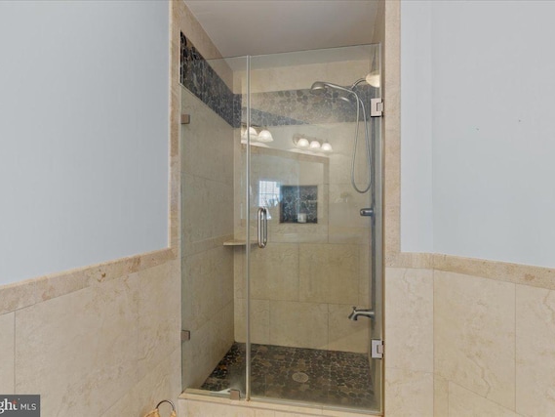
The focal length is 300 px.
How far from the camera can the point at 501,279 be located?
1.06 metres

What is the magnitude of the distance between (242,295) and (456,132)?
1.33m

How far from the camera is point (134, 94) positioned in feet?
3.98

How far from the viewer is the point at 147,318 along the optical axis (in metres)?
1.32

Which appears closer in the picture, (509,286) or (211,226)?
(509,286)

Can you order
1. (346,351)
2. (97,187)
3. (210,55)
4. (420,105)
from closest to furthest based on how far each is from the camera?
(97,187) < (420,105) < (346,351) < (210,55)

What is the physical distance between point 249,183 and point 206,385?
1125mm

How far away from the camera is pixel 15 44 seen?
0.76 m

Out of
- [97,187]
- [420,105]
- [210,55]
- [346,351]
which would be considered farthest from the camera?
[210,55]

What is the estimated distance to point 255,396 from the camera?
5.15ft

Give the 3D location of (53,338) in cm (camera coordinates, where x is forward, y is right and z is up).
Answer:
(86, -64, -37)

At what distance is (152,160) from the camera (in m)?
1.36

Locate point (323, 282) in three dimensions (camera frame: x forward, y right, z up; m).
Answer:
(1.62, 0.25, -0.41)

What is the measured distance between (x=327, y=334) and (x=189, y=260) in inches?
33.7

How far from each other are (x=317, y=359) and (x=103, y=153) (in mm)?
1419

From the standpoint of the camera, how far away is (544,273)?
93 centimetres

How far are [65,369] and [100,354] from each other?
139mm

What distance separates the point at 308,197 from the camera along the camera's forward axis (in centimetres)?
162

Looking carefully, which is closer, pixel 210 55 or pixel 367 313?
pixel 367 313

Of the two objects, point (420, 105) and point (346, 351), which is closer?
point (420, 105)

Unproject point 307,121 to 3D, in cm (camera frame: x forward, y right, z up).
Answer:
(162, 17, 48)

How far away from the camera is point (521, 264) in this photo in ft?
3.30

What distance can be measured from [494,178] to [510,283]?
0.38 metres
